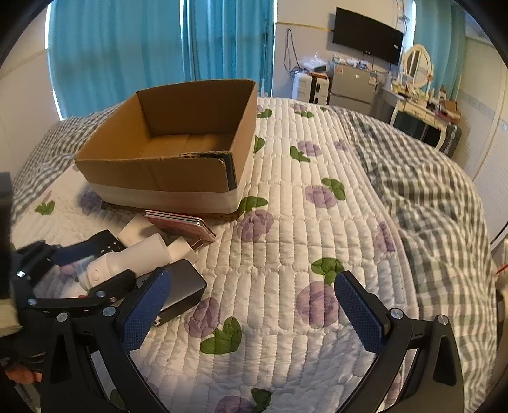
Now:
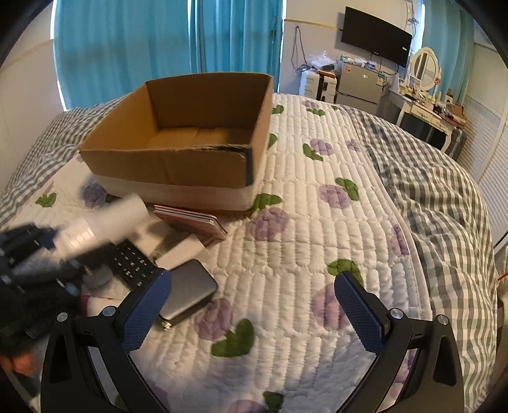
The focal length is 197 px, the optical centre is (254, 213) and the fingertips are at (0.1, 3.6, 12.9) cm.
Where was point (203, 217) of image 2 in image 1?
[191, 220]
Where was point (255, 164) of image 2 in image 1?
[237, 169]
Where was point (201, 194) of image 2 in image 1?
[188, 199]
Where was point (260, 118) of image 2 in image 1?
[241, 125]
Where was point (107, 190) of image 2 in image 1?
[102, 197]
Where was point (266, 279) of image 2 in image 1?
[251, 278]
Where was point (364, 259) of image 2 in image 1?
[349, 257]
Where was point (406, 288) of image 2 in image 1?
[392, 285]
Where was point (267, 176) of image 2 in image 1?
[254, 180]
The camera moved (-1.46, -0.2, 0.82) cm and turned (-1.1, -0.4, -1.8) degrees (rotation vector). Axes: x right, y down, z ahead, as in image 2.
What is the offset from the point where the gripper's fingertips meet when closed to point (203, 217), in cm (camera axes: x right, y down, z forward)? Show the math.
Match in image 1: (191, 220)
Lens distortion: too large to triangulate
Depth ≈ 18.2 cm
Right of the camera = (x − centre x) × depth ÷ focal length = (203 − 254) × 18.2 ÷ 197 = -4.7 cm
Down from the camera = (y − centre y) × depth ÷ focal length = (217 − 213) × 18.2 ÷ 197 = 0.4 cm
Offset = (right, down, depth) − fingertips = (-4.7, 0.4, 18.2) − (0.1, 3.6, 12.9) = (-4.8, -3.2, 5.3) cm
Between the fingers? no
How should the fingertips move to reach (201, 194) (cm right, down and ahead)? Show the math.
Match in image 1: (188, 199)
Lens distortion: too large to triangulate
Depth ≈ 19.2 cm
Right of the camera = (x − centre x) × depth ÷ focal length = (201 − 254) × 19.2 ÷ 197 = -5.2 cm
Down from the camera = (y − centre y) × depth ÷ focal length = (194 − 213) × 19.2 ÷ 197 = -1.9 cm
Offset = (right, down, depth) − fingertips = (-5.2, -1.9, 19.2) − (0.1, 3.6, 12.9) = (-5.3, -5.5, 6.3) cm
Between the fingers? no
